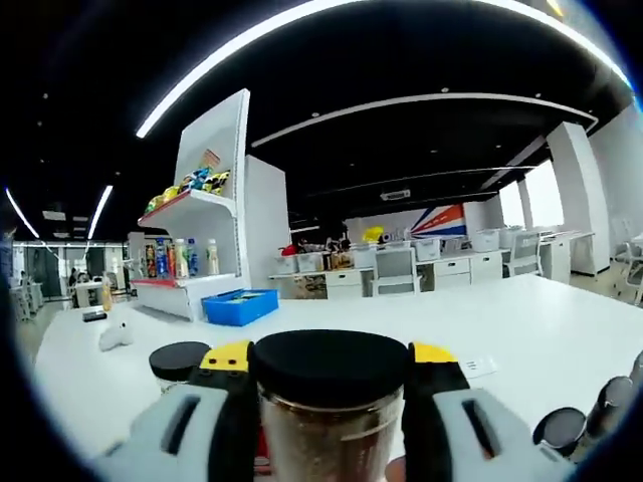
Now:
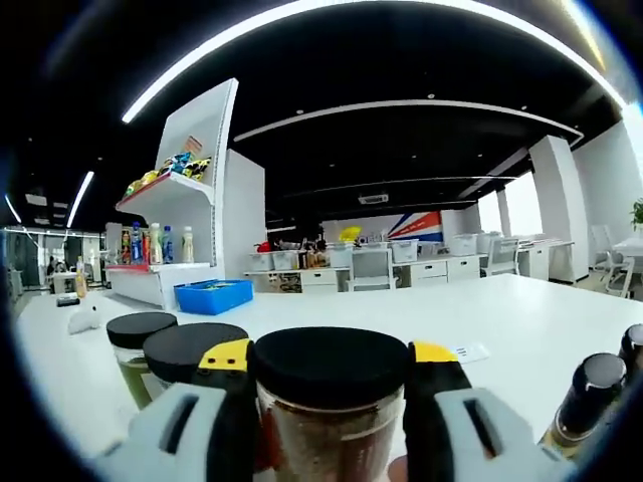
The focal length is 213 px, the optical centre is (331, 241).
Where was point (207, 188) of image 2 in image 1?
[228, 201]
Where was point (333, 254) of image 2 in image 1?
[356, 255]
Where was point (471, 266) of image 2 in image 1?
[494, 262]
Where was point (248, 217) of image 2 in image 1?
[271, 221]
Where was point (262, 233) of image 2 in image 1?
[286, 236]
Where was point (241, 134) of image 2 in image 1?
[258, 139]
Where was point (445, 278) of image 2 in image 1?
[468, 276]
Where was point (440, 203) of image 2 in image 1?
[462, 196]
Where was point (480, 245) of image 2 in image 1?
[503, 240]
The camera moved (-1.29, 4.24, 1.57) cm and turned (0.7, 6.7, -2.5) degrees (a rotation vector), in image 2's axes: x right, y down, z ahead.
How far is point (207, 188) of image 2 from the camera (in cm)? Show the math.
Match in image 1: (228, 201)
Lens distortion: too large to triangulate
Depth by eye ≈ 87.7 cm
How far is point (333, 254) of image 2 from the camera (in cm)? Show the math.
Match in image 1: (356, 255)
Lens distortion: small
Corrected for the turn = (356, 255) rotated by (-0.7, -6.7, 2.5) degrees = (330, 258)
Parallax in y = 258 - 254 = 4 px, too small to triangulate
Depth by eye ≈ 224.3 cm
